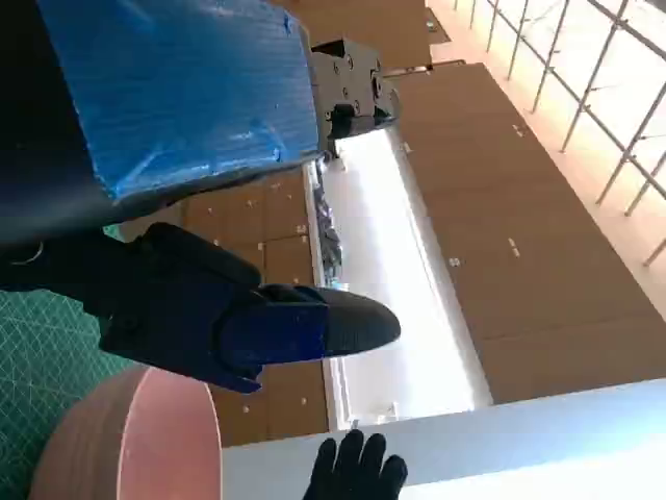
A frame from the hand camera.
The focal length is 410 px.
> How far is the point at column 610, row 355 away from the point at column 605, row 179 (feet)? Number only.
4.7
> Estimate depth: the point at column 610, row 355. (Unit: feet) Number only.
5.7
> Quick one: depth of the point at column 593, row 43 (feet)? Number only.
9.3
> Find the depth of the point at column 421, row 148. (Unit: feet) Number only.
8.8
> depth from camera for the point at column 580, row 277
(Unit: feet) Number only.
6.5
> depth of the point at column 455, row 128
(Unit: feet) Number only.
9.1
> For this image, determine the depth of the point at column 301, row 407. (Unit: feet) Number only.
5.8
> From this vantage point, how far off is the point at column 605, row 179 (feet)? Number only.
8.7
